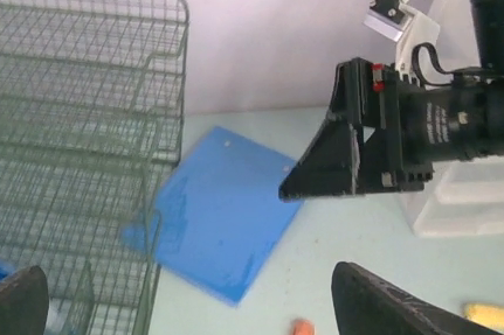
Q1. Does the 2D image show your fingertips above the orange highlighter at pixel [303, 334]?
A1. yes

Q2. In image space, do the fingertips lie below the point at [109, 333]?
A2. no

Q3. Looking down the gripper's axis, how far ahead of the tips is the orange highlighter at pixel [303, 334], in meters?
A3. 0.153

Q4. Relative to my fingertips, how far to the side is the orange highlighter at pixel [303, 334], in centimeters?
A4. 11.8 right

